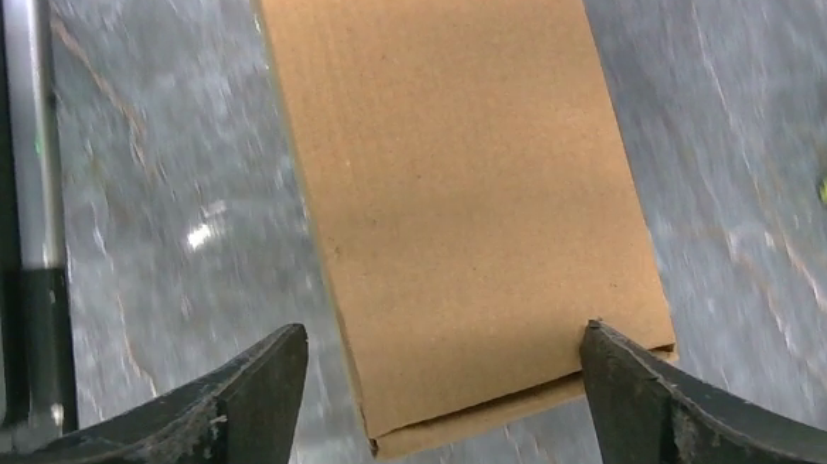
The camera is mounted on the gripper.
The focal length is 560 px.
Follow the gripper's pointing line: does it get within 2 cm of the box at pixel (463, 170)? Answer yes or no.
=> no
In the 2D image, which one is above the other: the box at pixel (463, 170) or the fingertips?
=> the box at pixel (463, 170)
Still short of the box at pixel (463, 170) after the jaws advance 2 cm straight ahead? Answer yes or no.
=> yes
